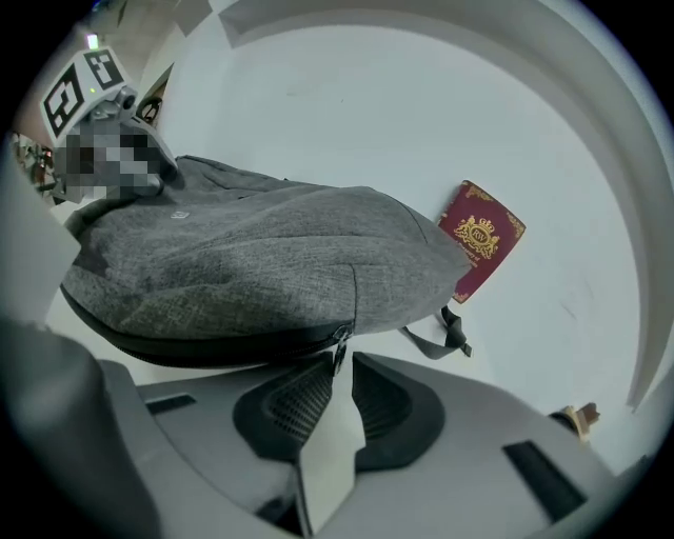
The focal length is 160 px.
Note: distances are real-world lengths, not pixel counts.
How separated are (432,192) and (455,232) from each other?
107mm

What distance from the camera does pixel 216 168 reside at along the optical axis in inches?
8.22

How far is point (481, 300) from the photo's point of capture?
345mm

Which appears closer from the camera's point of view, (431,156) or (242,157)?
(431,156)

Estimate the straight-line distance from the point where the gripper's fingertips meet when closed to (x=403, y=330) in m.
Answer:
0.121

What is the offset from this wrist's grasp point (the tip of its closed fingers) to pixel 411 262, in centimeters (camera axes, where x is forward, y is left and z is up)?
(1.4, -6.5, 6.1)

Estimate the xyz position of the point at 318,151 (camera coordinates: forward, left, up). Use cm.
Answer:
(36.9, 5.5, 33.1)

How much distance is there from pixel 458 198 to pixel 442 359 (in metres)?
0.300

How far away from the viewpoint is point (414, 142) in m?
0.278

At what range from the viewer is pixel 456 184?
27.9cm

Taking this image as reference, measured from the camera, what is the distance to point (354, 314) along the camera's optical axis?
0.316 feet

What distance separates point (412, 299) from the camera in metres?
0.114

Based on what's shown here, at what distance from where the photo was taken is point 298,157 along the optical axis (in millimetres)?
397

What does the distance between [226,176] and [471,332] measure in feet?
1.761

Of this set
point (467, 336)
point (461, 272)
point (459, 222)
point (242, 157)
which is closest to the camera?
point (461, 272)

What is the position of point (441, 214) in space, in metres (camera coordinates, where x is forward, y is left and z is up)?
(0.318, -0.237, 0.135)

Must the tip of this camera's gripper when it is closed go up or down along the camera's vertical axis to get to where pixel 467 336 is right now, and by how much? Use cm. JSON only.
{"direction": "down", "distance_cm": 6.4}

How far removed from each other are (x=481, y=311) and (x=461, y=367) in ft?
0.975

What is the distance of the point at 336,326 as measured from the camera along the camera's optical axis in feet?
0.310

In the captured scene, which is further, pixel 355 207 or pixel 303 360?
pixel 355 207

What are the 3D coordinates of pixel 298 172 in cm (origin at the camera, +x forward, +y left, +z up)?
(41.6, 11.9, 29.6)

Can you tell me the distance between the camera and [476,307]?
0.355 m

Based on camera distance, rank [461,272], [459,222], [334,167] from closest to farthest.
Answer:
[461,272], [459,222], [334,167]

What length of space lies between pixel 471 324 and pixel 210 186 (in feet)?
1.789

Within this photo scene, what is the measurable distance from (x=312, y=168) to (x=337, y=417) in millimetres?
507

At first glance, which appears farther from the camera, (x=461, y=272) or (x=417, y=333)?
(x=417, y=333)

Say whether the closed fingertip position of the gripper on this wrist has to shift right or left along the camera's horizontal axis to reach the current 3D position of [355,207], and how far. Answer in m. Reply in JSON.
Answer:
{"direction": "right", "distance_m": 0.023}
